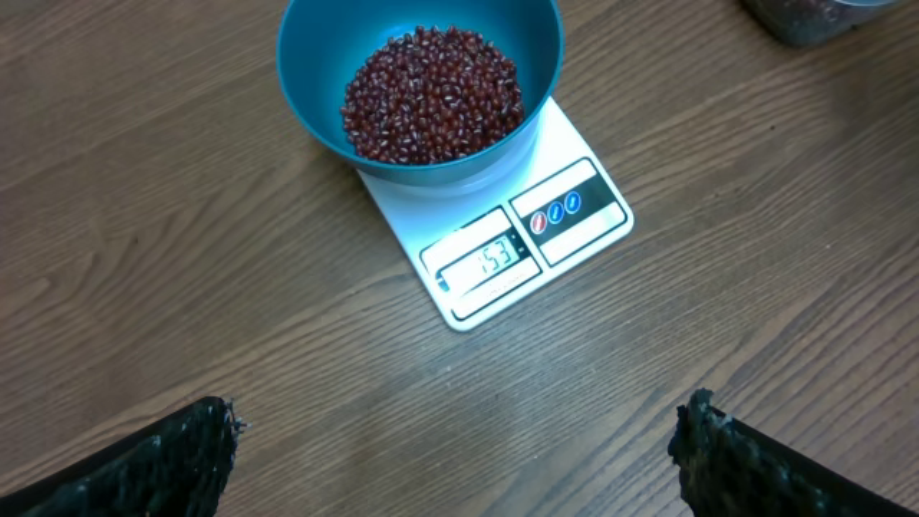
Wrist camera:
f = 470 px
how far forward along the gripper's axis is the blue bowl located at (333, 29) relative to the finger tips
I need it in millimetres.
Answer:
roughly 273 millimeters
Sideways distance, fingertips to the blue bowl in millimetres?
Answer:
left by 85 millimeters
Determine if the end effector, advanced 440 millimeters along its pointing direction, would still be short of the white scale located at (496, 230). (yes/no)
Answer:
no
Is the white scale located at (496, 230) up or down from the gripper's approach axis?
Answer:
down
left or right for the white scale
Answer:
right
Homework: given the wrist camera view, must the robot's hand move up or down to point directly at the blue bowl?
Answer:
up
